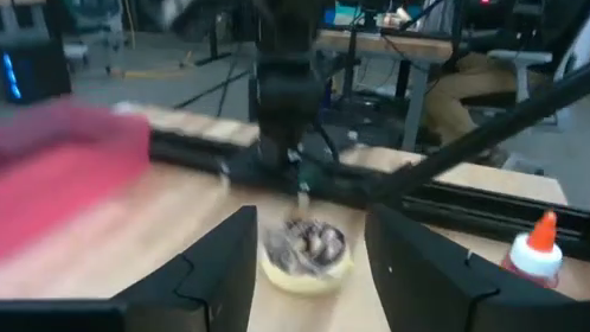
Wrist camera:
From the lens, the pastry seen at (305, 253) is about 36.3cm away.
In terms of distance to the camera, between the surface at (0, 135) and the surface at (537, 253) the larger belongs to the surface at (0, 135).
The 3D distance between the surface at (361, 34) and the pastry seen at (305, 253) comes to 151.6cm.
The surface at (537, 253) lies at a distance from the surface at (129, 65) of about 468.6cm.
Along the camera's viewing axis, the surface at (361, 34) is 169.6cm out.
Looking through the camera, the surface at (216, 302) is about 6.2cm away.
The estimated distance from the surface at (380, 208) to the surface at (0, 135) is 58.4cm.
